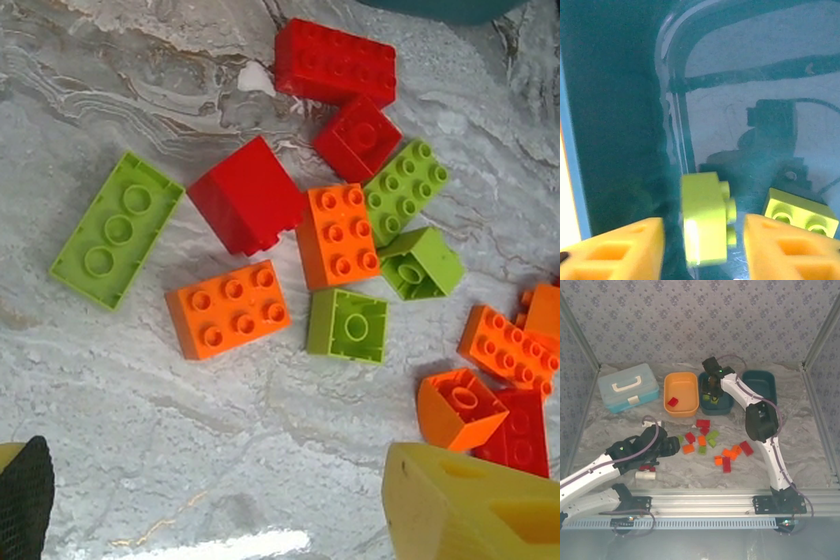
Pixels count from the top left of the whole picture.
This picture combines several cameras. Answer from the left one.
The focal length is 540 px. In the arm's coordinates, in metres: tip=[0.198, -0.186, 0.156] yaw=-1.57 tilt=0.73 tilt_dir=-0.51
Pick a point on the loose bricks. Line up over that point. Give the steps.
Loose bricks: at (227, 311)
Spot straight below the gripper: (78, 410)
Offset right in the picture ≈ 0.059 m
Offset up in the picture ≈ 0.042 m
Picture right, in the arm's axes = (cos(yaw), sin(yaw)) = (cos(-1.57), sin(-1.57)) = (0.001, -1.000)
Picture up, in the arm's axes = (-sin(yaw), cos(yaw)) = (1.000, 0.001)
Move = offset right · picture right + offset up · picture up = 0.059 · (0.001, -1.000) + 0.042 · (1.000, 0.001) = (0.042, -0.059) m
Target = tip + move = (0.198, -0.186) + (0.042, -0.059) = (0.240, -0.245) m
Length of the move = √(0.042² + (-0.059)²) = 0.072 m
Lined up already (within 0.02 m)? 0.072 ≥ 0.02, so no
